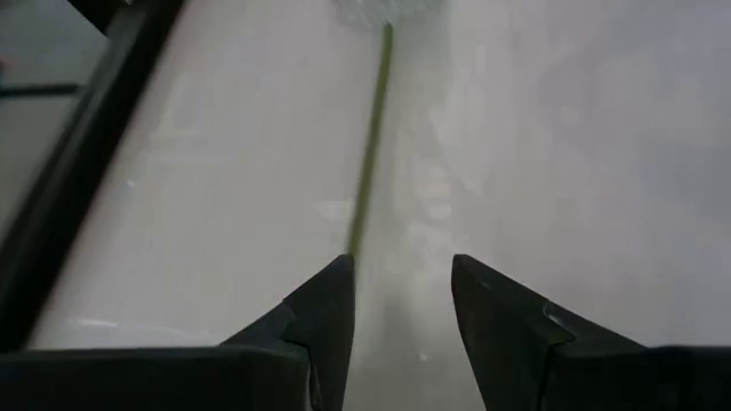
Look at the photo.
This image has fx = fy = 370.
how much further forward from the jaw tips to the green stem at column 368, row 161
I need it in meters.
That'd be 0.062 m.

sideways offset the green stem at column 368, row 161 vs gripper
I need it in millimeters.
About 11 mm left, I think.

